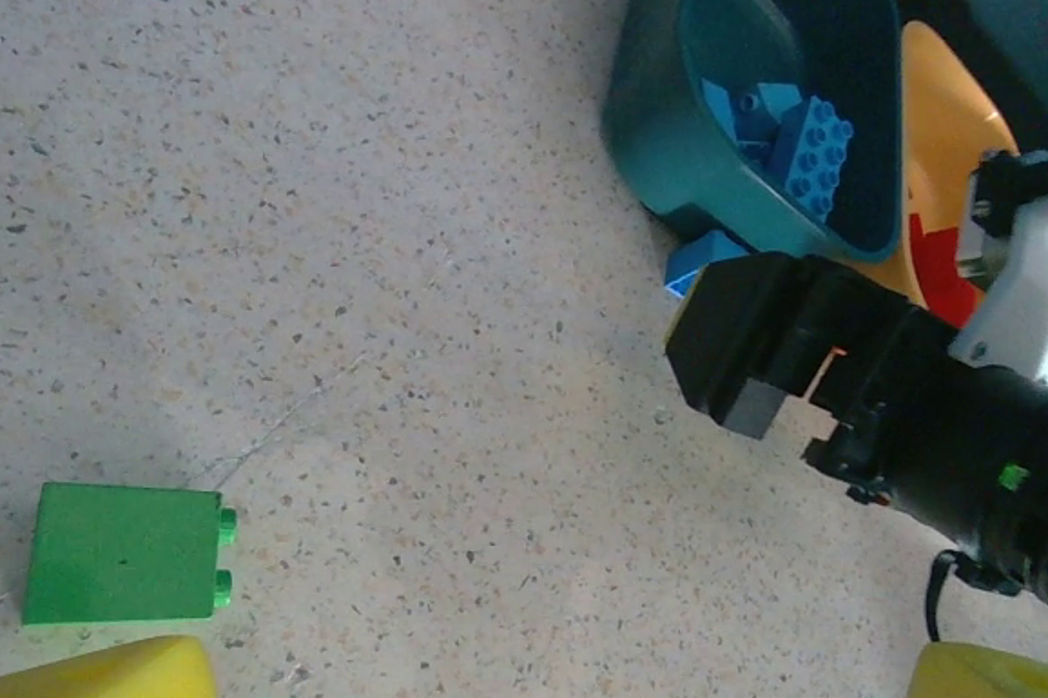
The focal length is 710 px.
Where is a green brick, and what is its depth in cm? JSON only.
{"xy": [124, 555], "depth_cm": 16.3}
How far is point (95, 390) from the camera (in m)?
0.195
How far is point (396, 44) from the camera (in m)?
0.283
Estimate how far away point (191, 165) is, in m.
0.224
